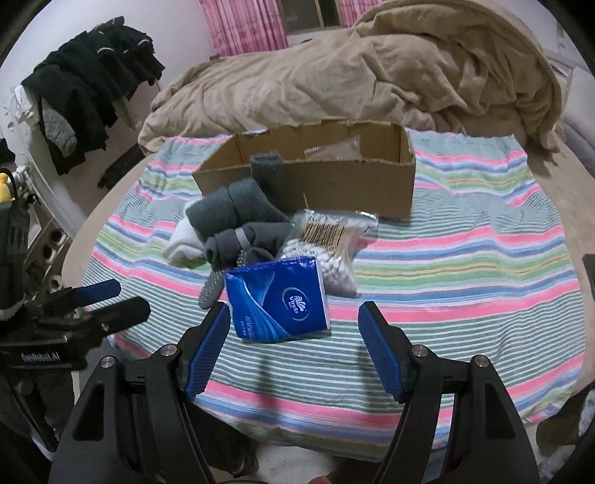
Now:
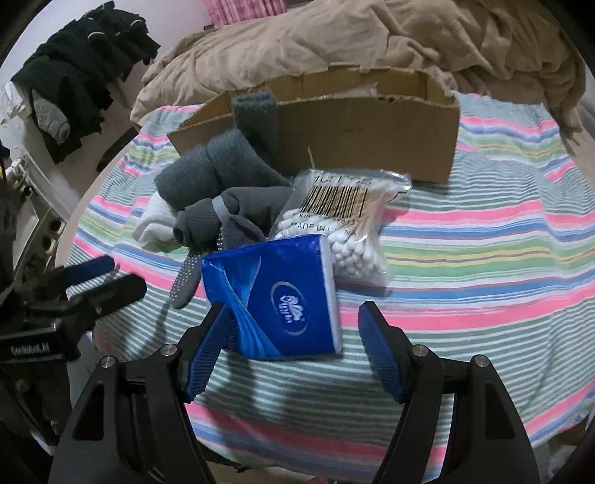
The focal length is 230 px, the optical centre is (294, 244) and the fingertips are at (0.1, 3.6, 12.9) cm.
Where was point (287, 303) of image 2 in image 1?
[294, 301]
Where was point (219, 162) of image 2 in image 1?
[239, 202]
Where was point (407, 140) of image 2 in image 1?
[376, 189]
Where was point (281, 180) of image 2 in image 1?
[284, 218]
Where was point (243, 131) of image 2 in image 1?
[257, 181]
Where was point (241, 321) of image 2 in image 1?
[256, 316]
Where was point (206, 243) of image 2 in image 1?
[228, 261]
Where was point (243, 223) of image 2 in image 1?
[257, 248]
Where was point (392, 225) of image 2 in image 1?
[363, 250]
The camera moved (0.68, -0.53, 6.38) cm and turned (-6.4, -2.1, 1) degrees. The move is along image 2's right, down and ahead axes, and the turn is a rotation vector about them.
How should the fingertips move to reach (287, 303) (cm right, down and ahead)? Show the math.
In image 1: (294, 301)
Lens distortion: small
With the camera's turn undone = (294, 301) rotated by (6.4, 2.1, -1) degrees = (303, 274)
Shift in y = 274 - 303 = -29 px
Pixels from centre = 274 - 244 = 30 px
Depth = (focal length · move down - pixels from centre · move ahead) / shift = (230 · (-0.53) - 30 · 6.38) / (-29) = (-121.9 - 191.4) / (-29) = -313.3 / (-29) = 10.8 cm
Right of the camera = (x - centre x) · depth / focal length = (287 - 294) · 10.8 / 230 = -0.3 cm
Down from the camera = (y - centre y) · depth / focal length = (303 - 244) · 10.8 / 230 = 2.8 cm
From the fingertips = (right, down, depth) - fingertips = (-0.3, 2.8, 10.8) - (0.1, 3.6, 12.9) = (-0.4, -0.8, -2.1) cm
Would closing now pinch that exact spot? maybe
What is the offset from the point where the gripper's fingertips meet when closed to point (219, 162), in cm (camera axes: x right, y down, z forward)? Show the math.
In image 1: (239, 202)
Lens distortion: too large to triangulate
Depth ≈ 15.3 cm
Right of the camera ≈ -5.4 cm
Down from the camera ≈ -5.9 cm
From the fingertips = (right, down, depth) - fingertips = (-5.4, -5.9, 15.3) - (0.1, 3.6, 12.9) = (-5.5, -9.5, 2.4) cm
Would closing now pinch that exact spot? no
